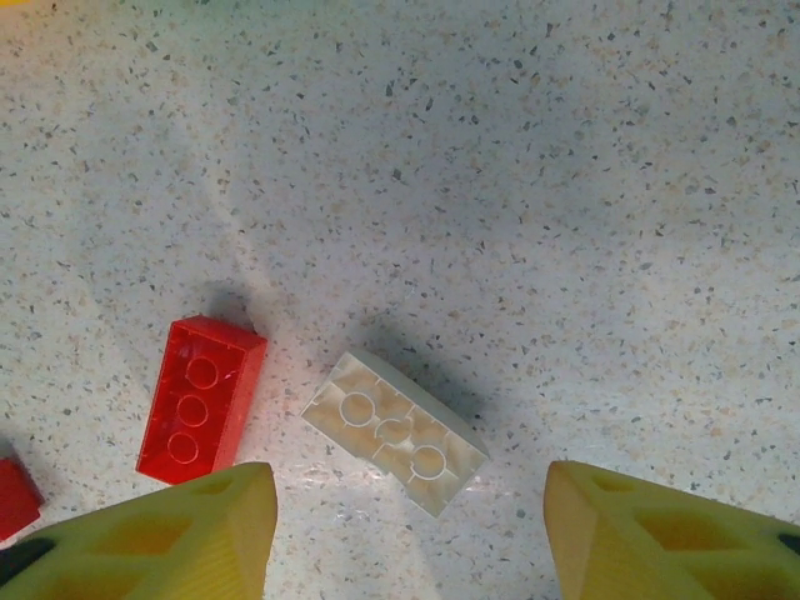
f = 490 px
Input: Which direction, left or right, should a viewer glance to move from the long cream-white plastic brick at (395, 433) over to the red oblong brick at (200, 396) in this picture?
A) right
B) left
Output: B)
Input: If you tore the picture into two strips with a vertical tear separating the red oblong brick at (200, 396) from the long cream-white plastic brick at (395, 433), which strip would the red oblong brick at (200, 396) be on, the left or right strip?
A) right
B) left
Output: B)
